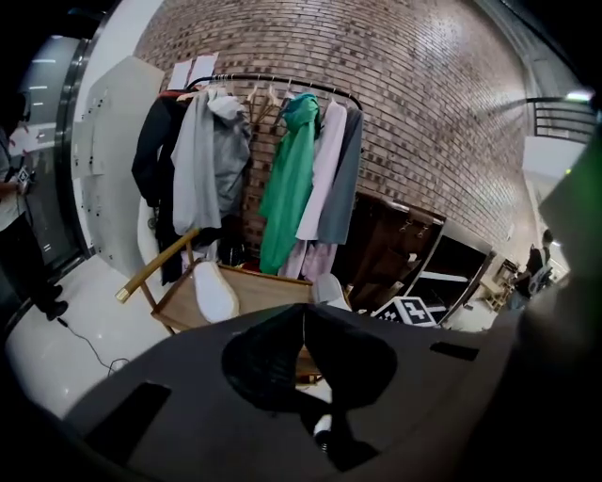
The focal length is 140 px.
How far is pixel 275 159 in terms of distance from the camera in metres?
0.688

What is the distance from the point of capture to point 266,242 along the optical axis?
58.5cm

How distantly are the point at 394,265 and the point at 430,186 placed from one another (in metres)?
0.876

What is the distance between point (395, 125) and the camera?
0.702 meters

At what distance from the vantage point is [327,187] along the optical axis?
1.578 ft

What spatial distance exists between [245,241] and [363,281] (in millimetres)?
867

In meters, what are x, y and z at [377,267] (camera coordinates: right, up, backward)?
(0.333, -0.128, -0.581)

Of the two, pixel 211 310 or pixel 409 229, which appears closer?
pixel 211 310

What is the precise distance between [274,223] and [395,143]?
3.183 ft

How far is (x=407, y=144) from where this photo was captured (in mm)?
752

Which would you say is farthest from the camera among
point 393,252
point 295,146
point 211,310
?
point 393,252

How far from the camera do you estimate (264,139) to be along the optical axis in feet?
2.541

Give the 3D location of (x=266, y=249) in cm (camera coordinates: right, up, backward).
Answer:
(-15.2, -4.3, -59.3)

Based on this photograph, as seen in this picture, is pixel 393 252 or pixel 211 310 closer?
pixel 211 310

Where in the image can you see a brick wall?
(414, 95)

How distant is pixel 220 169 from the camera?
2.111 feet

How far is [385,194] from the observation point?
2.996 ft

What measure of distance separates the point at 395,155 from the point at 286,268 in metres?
1.032
